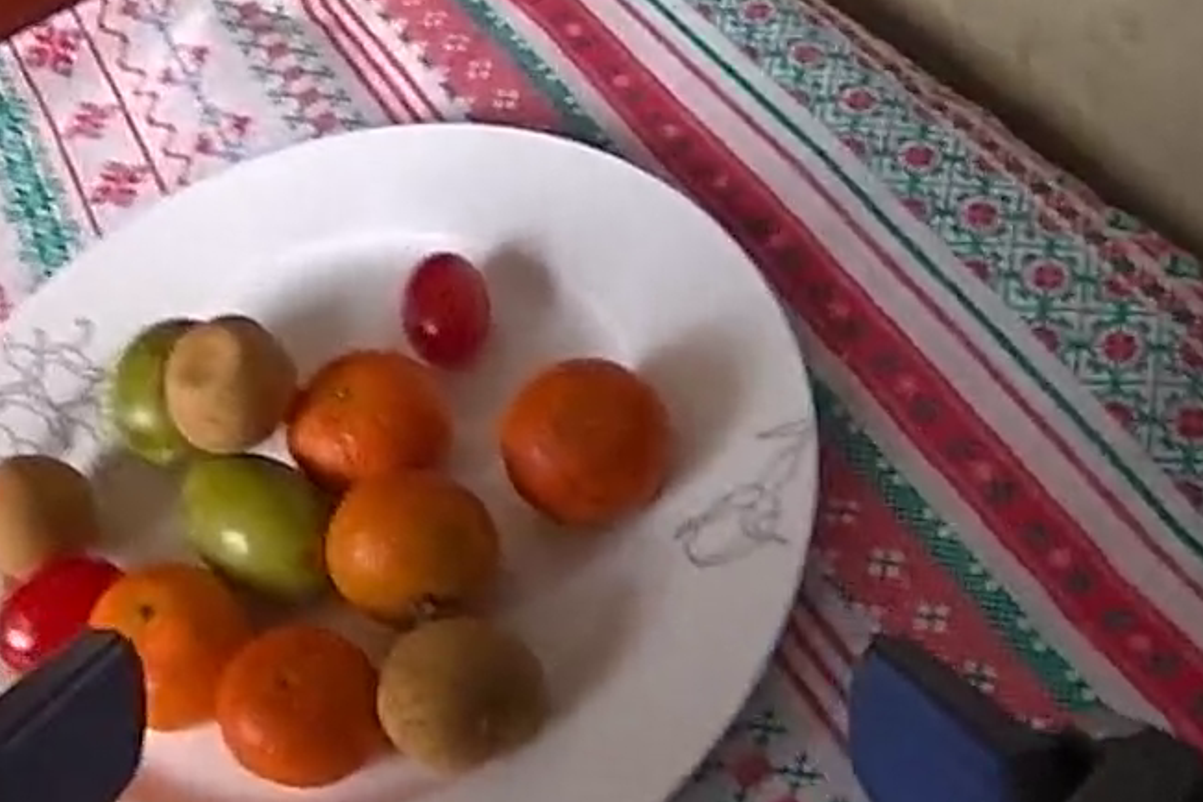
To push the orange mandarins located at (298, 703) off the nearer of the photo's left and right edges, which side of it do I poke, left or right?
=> Right.
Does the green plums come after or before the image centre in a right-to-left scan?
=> After.
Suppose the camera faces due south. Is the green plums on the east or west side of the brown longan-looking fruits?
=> East.
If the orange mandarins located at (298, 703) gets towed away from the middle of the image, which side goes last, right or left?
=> Right.
